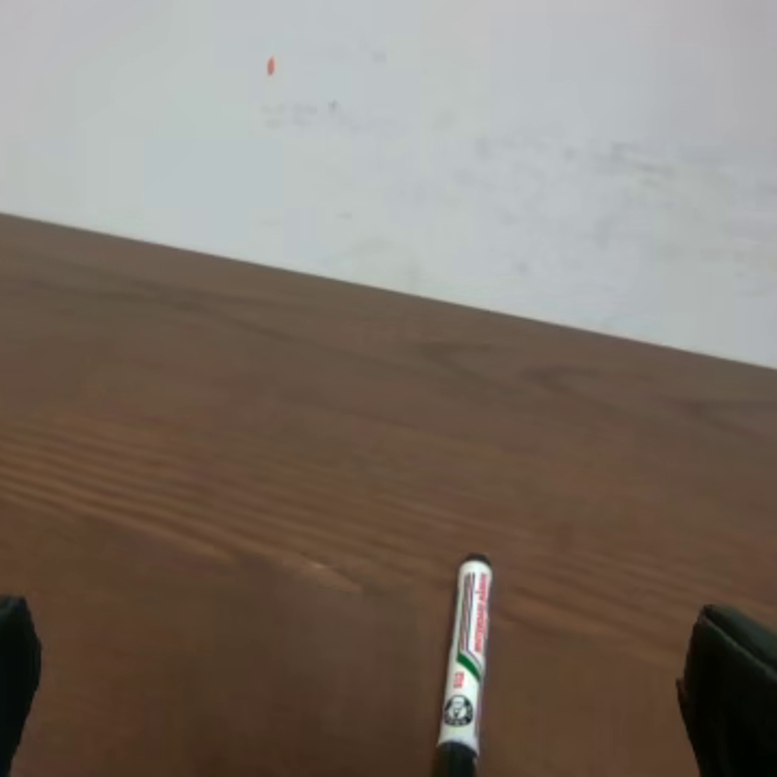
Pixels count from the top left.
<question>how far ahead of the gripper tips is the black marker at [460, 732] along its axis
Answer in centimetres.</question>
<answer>About 10.2cm.</answer>
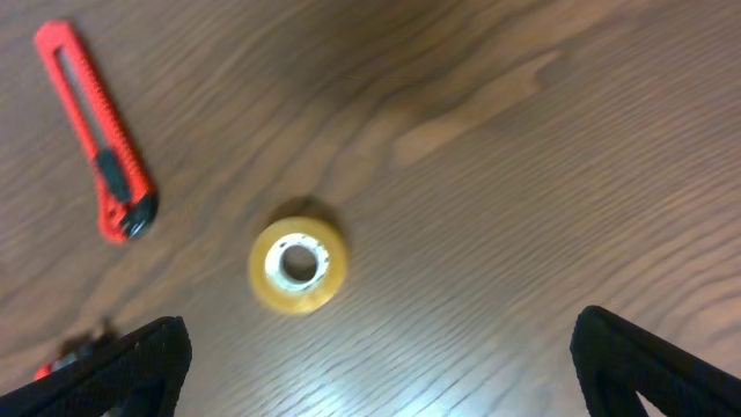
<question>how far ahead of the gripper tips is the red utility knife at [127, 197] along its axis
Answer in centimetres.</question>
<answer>About 13.9cm.</answer>
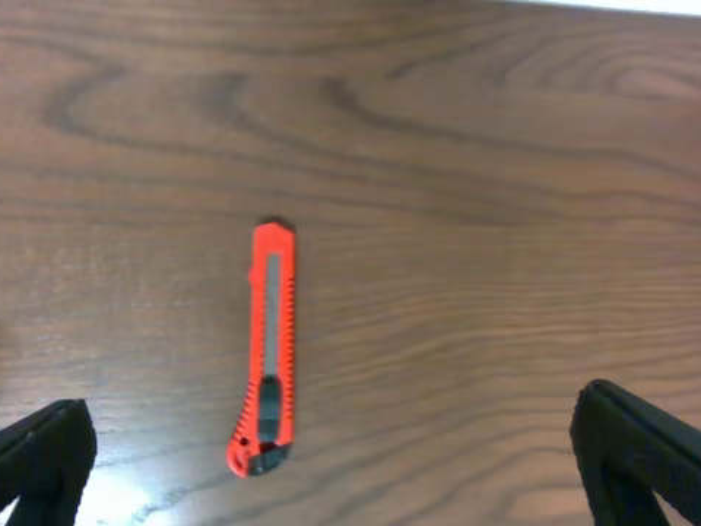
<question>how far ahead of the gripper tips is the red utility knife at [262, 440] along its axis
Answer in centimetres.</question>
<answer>About 13.7cm.</answer>
